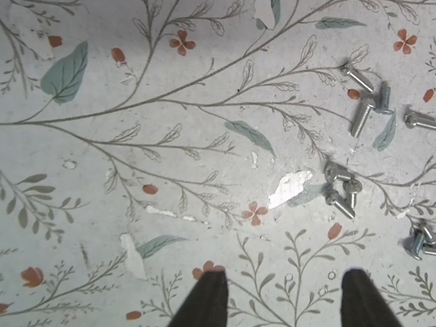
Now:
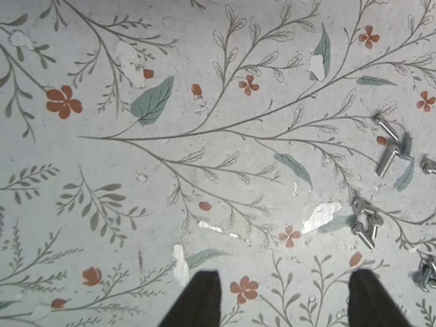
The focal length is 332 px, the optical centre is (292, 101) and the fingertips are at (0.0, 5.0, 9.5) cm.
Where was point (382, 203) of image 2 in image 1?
[360, 166]
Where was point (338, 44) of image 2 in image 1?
out of view
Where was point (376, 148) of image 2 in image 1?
[348, 103]
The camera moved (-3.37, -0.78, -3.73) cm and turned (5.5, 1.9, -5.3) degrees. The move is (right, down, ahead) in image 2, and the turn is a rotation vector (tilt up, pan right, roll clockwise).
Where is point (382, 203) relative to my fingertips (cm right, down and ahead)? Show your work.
Match in image 1: (360, 166)
Lens distortion: small
Corrected for the turn = (360, 166) rotated by (-5.5, -1.9, 5.3) degrees = (342, 205)
Parallax in x = 342 − 382 = -40 px
Pixels from centre = 342 − 292 = 50 px
Depth = (focal length × move right − pixels from centre × move ahead) ÷ parallax = (332 × (-3.37) − 50 × (-3.73)) ÷ (-40) = (-1118.84 − (-186.5)) ÷ (-40) = -932.34 ÷ (-40) = 23.3 cm
Right of the camera ≈ 6.4 cm
Down from the camera ≈ 6.8 cm
Offset = (right, down, depth) − fingertips = (6.4, 6.8, 23.3) − (0.0, 5.0, 9.5) = (6.4, 1.8, 13.8) cm
Between the fingers? no
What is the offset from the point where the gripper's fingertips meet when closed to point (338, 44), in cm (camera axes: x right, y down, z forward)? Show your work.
Match in image 1: out of view, so can't triangulate
Depth ≈ 21.9 cm
Right of the camera ≈ 3.0 cm
Down from the camera ≈ -3.5 cm
Offset = (right, down, depth) − fingertips = (3.0, -3.5, 21.9) − (0.0, 5.0, 9.5) = (3.0, -8.5, 12.4) cm
Between the fingers? no
